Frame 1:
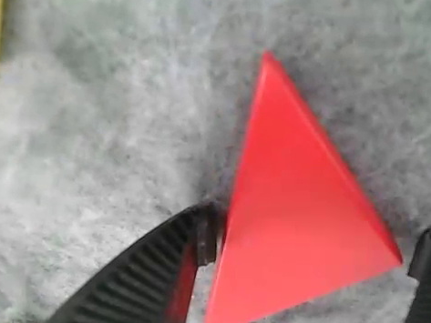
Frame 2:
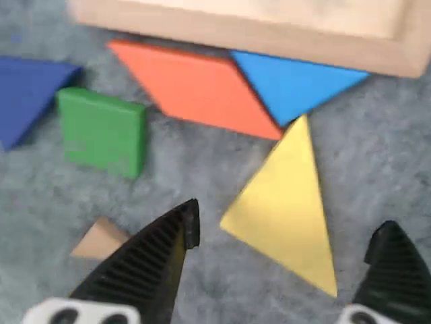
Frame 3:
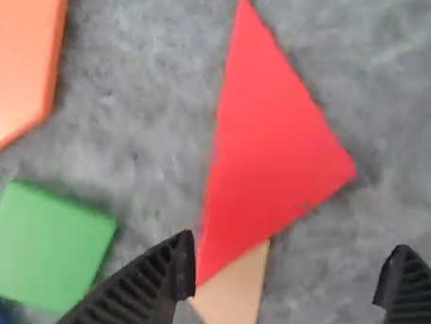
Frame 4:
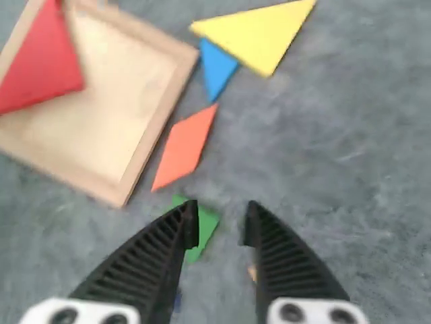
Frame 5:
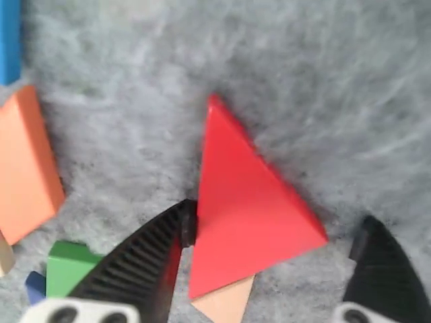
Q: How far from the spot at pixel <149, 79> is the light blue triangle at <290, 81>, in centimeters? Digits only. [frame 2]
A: 5.5
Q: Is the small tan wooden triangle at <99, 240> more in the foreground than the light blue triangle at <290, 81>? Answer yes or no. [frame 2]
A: no
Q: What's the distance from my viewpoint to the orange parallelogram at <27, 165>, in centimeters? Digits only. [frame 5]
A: 9.6
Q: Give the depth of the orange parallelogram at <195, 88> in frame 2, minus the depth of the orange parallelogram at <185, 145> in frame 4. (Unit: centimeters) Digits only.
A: -9.8
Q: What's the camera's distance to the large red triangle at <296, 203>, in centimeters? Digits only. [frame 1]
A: 10.3
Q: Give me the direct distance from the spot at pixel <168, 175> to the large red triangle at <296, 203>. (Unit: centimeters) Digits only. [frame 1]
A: 3.4
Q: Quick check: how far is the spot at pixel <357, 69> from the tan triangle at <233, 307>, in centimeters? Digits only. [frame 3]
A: 9.2
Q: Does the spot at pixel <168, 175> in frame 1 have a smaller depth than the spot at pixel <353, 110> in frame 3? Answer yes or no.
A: yes
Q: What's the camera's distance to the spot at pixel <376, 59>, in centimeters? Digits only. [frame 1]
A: 8.6
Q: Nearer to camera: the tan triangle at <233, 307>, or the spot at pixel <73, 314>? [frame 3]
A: spot at pixel <73, 314>
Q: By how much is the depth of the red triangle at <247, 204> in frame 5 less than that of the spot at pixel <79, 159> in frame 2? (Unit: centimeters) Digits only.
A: 3.9
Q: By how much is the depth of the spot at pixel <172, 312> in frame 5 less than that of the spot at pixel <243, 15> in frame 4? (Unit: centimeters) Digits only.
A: 6.7
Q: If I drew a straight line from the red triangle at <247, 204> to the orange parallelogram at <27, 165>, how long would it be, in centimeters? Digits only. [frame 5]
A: 7.2
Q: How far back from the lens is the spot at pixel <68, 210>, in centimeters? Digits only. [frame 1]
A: 12.0
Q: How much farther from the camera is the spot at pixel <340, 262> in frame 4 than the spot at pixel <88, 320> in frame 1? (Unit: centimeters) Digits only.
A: 14.9
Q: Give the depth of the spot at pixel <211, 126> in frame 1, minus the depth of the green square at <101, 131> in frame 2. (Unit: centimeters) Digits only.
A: -3.4
